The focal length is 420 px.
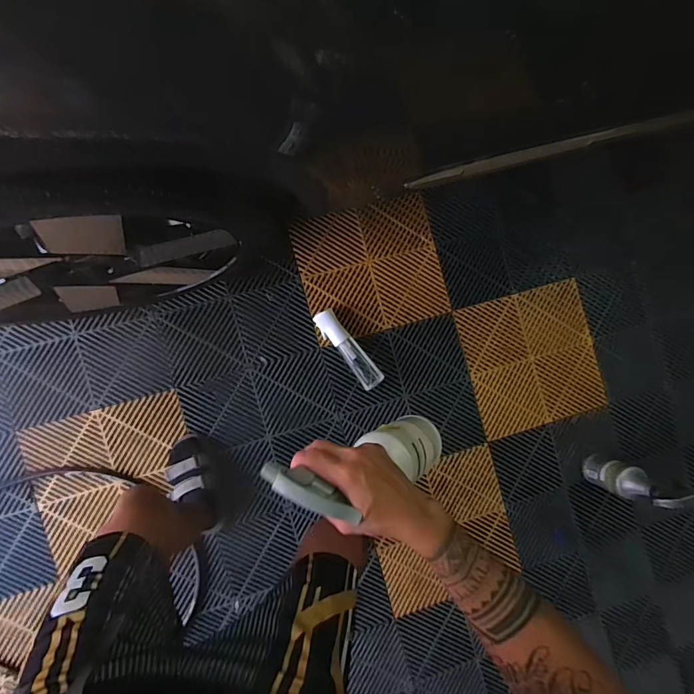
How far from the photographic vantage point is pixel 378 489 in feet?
1.255

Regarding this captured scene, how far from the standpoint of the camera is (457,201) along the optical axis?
1225 mm

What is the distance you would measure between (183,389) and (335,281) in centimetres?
52.5

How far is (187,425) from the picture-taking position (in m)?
1.152

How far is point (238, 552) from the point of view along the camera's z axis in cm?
116.8

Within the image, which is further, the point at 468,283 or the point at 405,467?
the point at 468,283

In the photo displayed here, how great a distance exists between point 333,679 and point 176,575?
0.848 metres

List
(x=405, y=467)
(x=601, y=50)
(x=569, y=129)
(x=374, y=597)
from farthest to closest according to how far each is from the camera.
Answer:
1. (x=374, y=597)
2. (x=569, y=129)
3. (x=601, y=50)
4. (x=405, y=467)

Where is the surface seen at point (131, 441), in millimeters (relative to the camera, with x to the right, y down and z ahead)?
(-584, 255, 1134)

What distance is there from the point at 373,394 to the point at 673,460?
1003 millimetres

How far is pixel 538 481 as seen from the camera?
1.289 metres

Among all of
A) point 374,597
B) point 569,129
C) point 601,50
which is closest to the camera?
point 601,50

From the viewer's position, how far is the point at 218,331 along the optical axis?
117.8 cm

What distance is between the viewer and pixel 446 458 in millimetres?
1265

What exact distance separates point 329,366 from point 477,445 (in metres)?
0.510

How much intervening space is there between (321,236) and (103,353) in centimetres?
68.7

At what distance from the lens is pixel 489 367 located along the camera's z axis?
4.172ft

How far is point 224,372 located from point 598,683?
102.8 centimetres

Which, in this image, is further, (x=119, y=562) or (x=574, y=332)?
(x=574, y=332)

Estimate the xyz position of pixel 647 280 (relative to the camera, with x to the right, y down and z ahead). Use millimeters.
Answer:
(979, -217, 1355)

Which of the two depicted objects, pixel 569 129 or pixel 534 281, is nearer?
pixel 569 129

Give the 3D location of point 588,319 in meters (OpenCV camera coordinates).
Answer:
(0.776, -0.090, 1.339)

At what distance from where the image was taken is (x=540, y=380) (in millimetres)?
1300
